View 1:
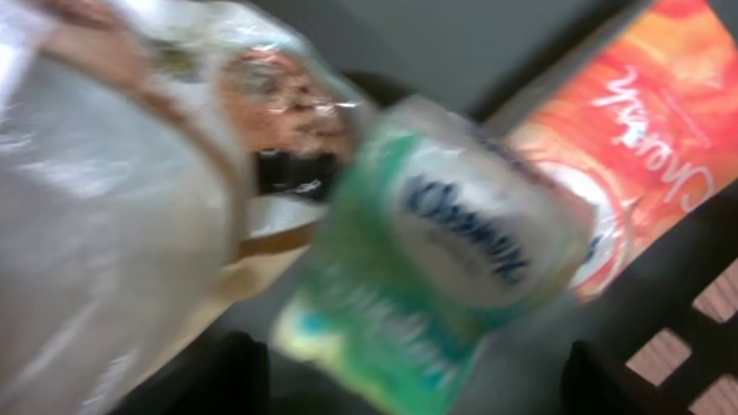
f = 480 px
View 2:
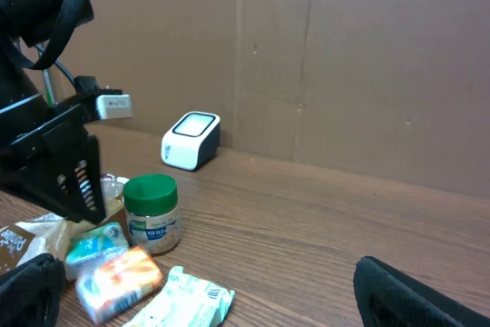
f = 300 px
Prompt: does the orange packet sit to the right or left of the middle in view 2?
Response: left

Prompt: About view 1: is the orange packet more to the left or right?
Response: right

